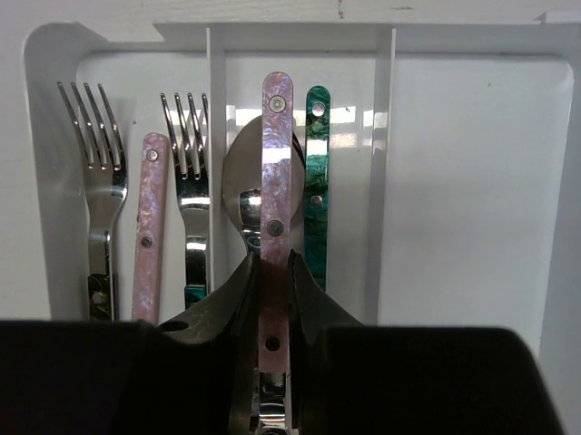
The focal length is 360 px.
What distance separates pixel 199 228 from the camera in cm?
19.4

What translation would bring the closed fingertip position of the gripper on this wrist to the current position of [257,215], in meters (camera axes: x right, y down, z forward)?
(-0.011, -0.020, 0.032)

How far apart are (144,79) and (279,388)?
16.3cm

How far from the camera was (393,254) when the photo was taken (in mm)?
197

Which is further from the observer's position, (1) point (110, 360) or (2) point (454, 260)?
(2) point (454, 260)

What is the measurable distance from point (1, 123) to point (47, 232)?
0.252ft

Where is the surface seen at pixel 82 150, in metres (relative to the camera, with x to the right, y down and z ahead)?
(-0.110, -0.038, 0.187)

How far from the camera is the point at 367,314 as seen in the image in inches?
7.89

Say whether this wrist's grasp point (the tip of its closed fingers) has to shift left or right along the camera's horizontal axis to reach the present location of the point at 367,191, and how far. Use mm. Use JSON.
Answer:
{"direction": "right", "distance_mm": 48}

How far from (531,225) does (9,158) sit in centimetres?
29.1

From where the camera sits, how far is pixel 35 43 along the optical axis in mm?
153

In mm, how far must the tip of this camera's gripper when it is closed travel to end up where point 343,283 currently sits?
64

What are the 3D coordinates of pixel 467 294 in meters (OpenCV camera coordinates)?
(0.100, 0.041, 0.200)

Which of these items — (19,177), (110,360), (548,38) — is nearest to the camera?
(110,360)

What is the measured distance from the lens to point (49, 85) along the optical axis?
16.5 cm

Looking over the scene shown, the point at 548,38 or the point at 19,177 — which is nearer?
the point at 548,38

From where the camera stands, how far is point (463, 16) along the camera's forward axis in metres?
0.178

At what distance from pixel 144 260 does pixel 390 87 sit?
0.504 ft

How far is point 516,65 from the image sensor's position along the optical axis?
181 millimetres

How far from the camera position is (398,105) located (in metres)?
0.186

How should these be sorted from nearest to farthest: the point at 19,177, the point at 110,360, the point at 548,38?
the point at 110,360 → the point at 548,38 → the point at 19,177

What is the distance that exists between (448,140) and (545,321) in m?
0.118

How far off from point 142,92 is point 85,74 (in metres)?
0.031

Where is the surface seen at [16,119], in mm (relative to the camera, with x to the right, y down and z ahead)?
(-149, -57, 191)

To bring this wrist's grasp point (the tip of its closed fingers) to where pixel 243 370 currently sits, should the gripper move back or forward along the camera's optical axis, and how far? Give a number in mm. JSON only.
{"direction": "back", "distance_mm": 77}

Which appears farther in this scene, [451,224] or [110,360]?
[451,224]

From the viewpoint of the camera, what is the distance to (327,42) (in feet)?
0.566
